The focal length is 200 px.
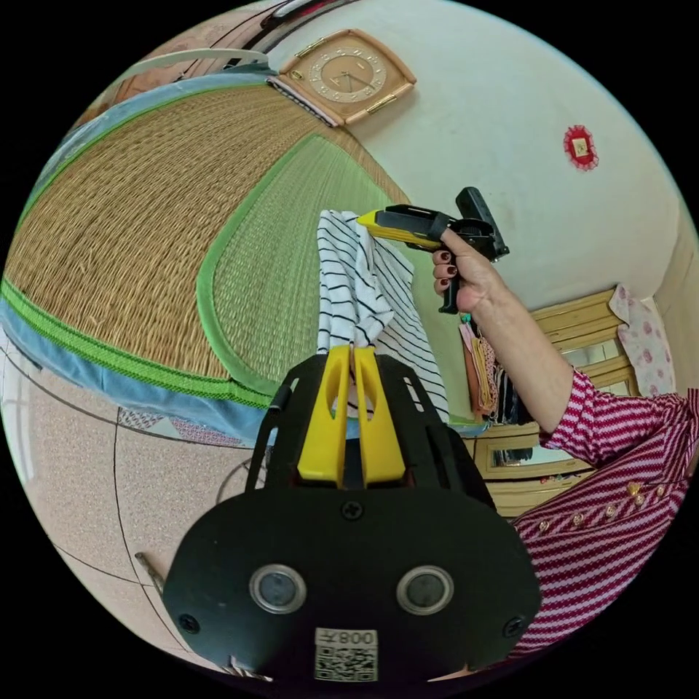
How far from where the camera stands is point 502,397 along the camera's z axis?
1.034m

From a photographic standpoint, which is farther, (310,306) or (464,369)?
(464,369)

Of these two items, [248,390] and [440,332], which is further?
[440,332]

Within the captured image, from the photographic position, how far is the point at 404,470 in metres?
0.062

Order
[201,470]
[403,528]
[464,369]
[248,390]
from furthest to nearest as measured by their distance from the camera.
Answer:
[464,369] > [201,470] > [248,390] > [403,528]

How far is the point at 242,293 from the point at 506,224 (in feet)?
4.208

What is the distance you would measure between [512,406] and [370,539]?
54.02 inches

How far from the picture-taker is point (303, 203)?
259mm

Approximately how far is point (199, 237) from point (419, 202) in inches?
39.64

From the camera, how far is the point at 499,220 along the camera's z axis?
30.23 inches

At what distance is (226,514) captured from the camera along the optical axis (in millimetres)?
41

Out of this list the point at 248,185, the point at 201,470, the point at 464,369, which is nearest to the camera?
the point at 248,185

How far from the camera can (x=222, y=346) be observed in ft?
0.460

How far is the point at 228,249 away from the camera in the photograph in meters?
0.162

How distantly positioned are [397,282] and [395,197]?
510mm

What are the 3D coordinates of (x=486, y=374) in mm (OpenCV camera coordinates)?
(587, 84, 784)

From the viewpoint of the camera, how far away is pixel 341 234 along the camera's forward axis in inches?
11.43

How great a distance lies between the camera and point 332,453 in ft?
0.220

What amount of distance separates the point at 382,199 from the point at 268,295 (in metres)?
0.579

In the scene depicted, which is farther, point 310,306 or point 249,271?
point 310,306

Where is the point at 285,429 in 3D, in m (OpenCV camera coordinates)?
(-0.026, 0.029, 0.074)

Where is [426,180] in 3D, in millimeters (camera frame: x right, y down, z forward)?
(327, -775, 671)

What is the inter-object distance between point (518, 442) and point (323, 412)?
1.842m
